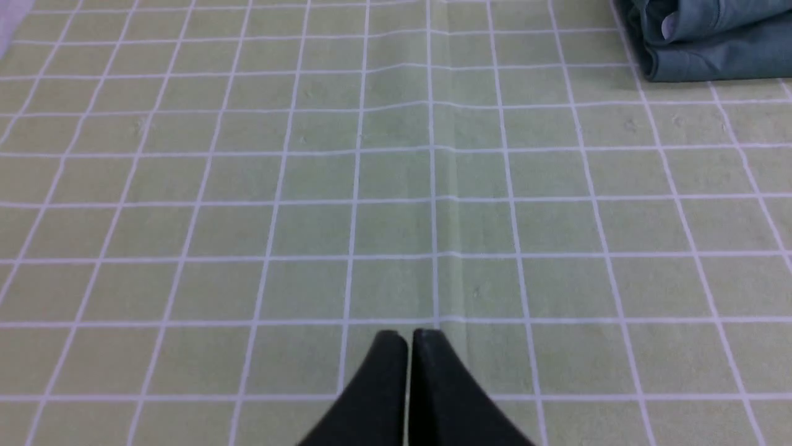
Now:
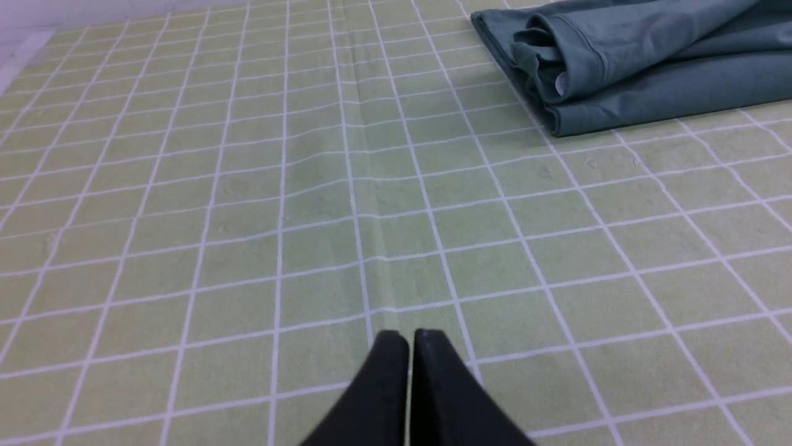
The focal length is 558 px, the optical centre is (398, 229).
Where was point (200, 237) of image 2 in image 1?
[283, 145]
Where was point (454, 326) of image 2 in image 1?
[513, 280]
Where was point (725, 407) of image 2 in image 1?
[748, 402]
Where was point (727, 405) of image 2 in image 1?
[751, 401]
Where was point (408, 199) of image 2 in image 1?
[486, 133]
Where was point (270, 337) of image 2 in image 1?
[344, 262]
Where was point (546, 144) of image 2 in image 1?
[637, 88]
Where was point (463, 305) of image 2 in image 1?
[524, 260]
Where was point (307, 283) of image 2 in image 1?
[380, 212]
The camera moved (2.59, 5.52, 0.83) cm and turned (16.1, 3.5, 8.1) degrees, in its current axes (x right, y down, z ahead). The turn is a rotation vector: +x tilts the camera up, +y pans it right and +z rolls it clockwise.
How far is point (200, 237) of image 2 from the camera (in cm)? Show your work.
Match in image 1: (283, 145)
Lens distortion: small
Corrected for the turn = (283, 145) rotated by (-16.1, -3.5, -8.1) degrees = (247, 322)
Parallax in y = 322 - 237 = 85 px
Pixels from centre = 322 - 229 = 93 px
Depth = (focal length * move down - pixels from centre * move ahead) / parallax = (558 * 5.52 - 93 * 0.83) / 85 = (3080.16 - 77.19) / 85 = 3002.97 / 85 = 35.3 cm
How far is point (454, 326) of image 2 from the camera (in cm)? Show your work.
Match in image 1: (513, 280)
Lens distortion: small
Corrected for the turn = (513, 280) rotated by (-16.1, -3.5, -8.1) degrees = (502, 429)
Parallax in y = 429 - 326 = 103 px
Pixels from centre = 429 - 229 = 200 px
Depth = (focal length * move down - pixels from centre * move ahead) / parallax = (558 * 5.52 - 200 * 0.83) / 103 = (3080.16 - 166) / 103 = 2914.16 / 103 = 28.3 cm
